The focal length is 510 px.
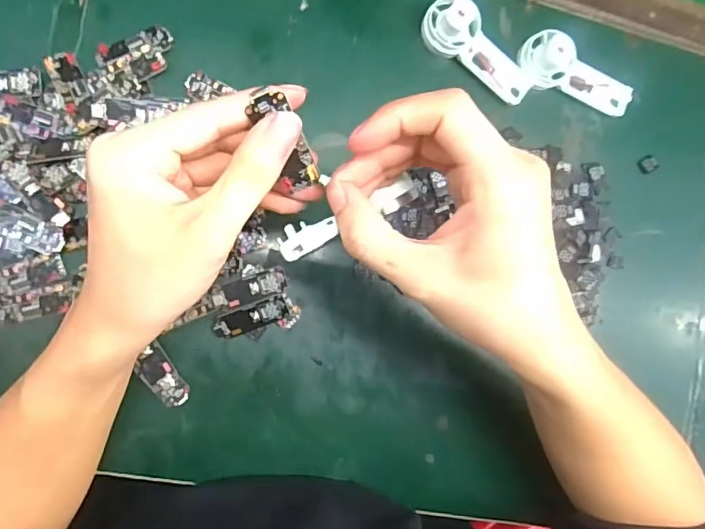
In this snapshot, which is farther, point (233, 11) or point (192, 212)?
point (233, 11)

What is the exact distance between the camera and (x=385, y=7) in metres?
0.38

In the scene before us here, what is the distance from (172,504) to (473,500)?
0.692 ft

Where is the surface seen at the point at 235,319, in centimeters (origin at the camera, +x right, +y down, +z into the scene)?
(-8.1, 3.8, 34.8)

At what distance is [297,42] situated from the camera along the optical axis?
365 millimetres

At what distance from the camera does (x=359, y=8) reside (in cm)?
37.2

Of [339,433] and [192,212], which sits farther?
[339,433]

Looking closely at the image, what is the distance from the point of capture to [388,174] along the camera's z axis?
244mm

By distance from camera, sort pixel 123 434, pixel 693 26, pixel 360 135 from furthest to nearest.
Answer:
pixel 693 26 > pixel 123 434 > pixel 360 135

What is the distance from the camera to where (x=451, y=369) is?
0.39 meters

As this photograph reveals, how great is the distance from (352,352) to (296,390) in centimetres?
4.8

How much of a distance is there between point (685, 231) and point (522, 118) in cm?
17.2

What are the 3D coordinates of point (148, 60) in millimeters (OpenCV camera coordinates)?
(-136, -135, 332)

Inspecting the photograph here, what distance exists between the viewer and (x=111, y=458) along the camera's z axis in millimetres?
335

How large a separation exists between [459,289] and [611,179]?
0.27 m

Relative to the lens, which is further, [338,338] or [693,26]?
[693,26]

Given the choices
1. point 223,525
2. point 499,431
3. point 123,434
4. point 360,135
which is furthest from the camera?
point 499,431

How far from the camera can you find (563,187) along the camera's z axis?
0.40 m

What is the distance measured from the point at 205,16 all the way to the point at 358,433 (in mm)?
312

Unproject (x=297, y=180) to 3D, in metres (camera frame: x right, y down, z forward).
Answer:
(-0.027, -0.040, 0.243)

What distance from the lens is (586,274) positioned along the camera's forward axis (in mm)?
404

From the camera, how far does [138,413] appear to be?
33.8cm

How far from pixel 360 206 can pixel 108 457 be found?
253 millimetres
